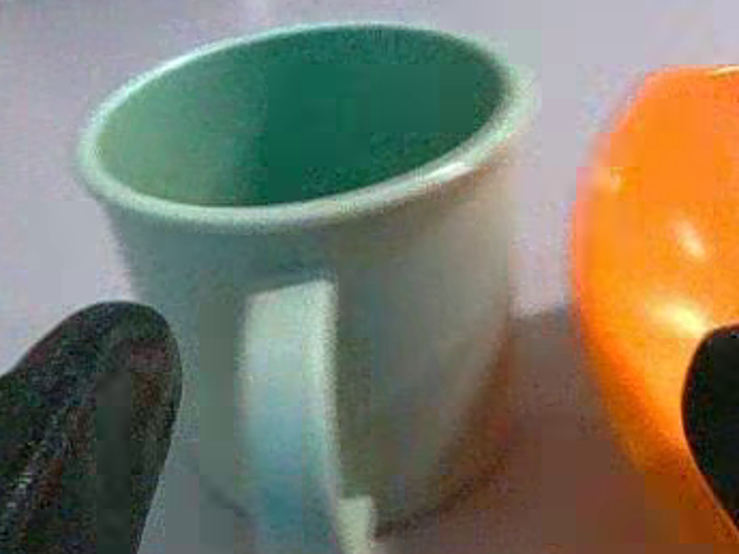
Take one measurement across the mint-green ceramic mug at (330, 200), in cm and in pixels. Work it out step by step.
Real size ≈ 11.0 cm
Edge pixels: (269, 30), (439, 498)
Apparent size = √((439 − 269)² + (498 − 30)²) = 498 px
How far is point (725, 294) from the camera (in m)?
0.185
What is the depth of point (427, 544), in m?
0.174
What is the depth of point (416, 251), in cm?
14.7
